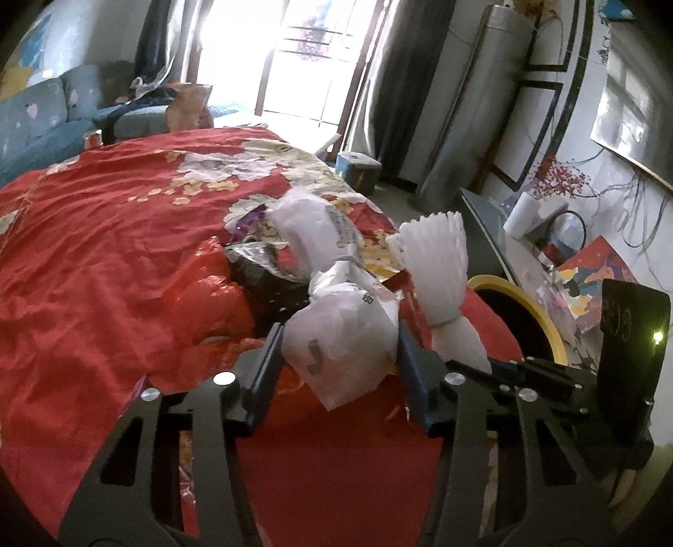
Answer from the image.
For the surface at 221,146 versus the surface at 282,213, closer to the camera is the surface at 282,213.
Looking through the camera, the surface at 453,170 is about 160 centimeters away.
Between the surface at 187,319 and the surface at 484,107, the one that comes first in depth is the surface at 187,319.
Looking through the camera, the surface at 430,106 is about 161 centimeters away.
